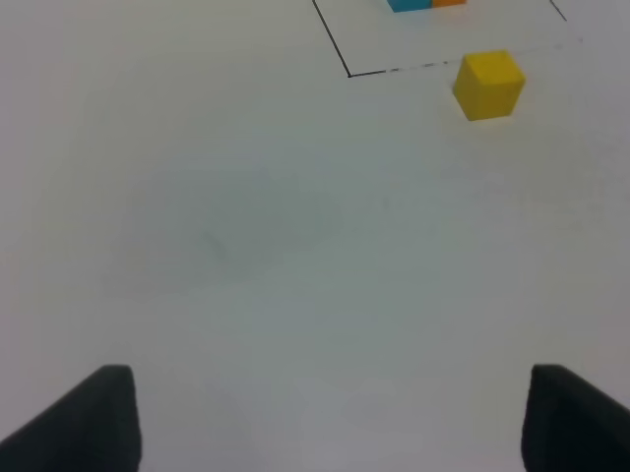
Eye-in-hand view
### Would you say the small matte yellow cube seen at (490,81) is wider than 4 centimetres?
yes

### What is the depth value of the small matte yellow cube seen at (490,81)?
around 0.482 metres

